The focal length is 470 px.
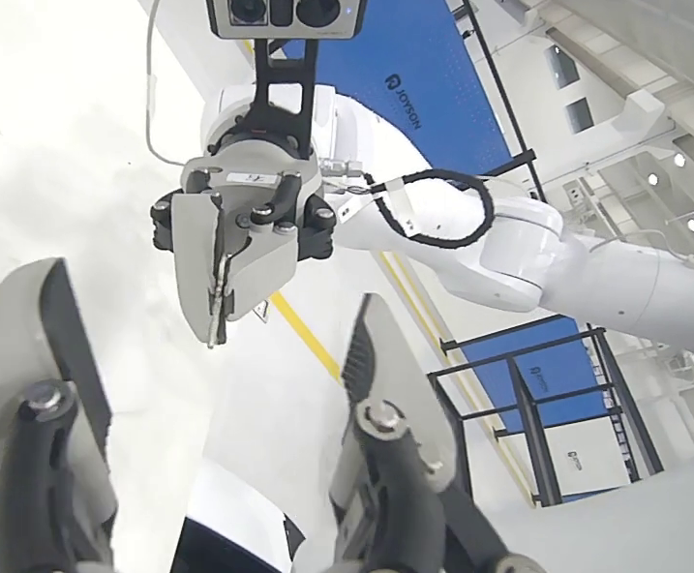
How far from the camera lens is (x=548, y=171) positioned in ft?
21.05

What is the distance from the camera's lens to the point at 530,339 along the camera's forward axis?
368.7 cm

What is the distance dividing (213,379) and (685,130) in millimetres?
6956

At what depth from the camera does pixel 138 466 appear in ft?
1.04

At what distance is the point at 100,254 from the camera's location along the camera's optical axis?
34.4 cm

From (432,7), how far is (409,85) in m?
0.38

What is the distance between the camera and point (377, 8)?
249.9cm

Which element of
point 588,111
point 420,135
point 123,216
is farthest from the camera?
point 588,111

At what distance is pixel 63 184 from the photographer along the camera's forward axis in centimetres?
33.0

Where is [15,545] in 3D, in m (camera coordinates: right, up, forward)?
(-0.046, -0.037, 0.055)

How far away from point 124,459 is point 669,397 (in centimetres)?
603.0

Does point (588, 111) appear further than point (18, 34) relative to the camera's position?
Yes

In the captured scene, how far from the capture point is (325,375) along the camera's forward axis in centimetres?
229.4

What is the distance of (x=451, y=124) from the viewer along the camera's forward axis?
111.63 inches

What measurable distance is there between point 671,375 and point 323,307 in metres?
4.46

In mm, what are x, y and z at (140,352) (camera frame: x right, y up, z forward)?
(-167, -54, 356)

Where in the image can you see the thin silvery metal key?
[215,320]
